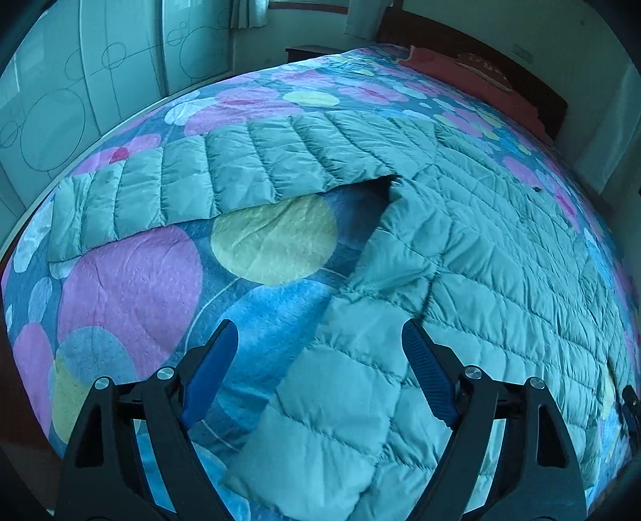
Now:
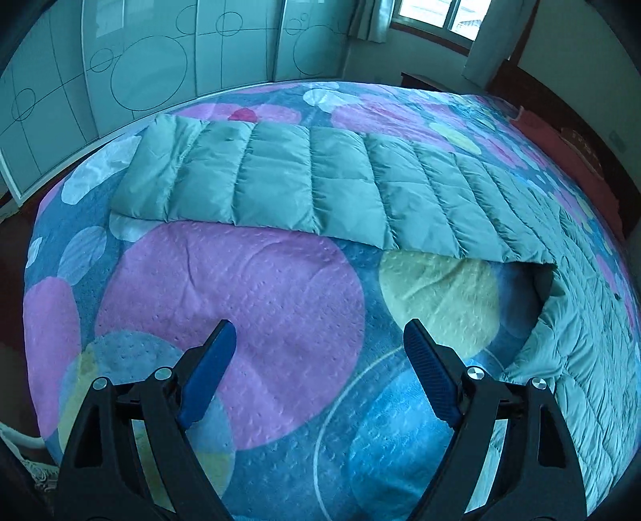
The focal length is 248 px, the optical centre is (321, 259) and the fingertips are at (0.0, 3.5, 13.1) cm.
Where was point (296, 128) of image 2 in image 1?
[154, 152]
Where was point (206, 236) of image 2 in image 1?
[105, 254]
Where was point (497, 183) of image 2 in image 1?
[338, 125]
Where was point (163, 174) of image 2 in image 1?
[73, 224]
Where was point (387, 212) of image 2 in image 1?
[214, 190]
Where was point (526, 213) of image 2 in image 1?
[372, 140]
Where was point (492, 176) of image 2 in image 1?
[333, 121]
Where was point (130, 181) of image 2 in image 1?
[54, 237]
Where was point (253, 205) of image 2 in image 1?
[124, 223]
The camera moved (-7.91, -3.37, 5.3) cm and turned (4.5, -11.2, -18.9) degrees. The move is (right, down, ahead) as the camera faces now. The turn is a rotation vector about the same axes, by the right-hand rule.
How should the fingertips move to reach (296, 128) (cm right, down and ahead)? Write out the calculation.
Same point in image 1: (154, 152)
Lens distortion: too large to triangulate
Estimated depth ~ 21.2 cm
Right of the camera ~ -2.3 cm
Down from the camera ~ -12.4 cm
From the fingertips = (right, down, depth) - fingertips = (-2.3, -12.4, 21.2) - (0.0, 3.5, 13.1) = (-2.3, -15.9, 8.1) cm
If I closed now, would that point be between the fingertips? no
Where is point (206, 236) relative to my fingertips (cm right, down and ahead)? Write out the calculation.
Same point in image 1: (105, 254)
Lens distortion: too large to triangulate
Estimated depth ~ 14.1 cm
Right of the camera ~ -7.0 cm
Down from the camera ~ -1.4 cm
From the fingertips = (right, down, depth) - fingertips = (-7.0, -1.4, 14.1) - (0.0, 3.5, 13.1) = (-7.0, -4.9, 1.0) cm
If I closed now, would that point be between the fingertips? no
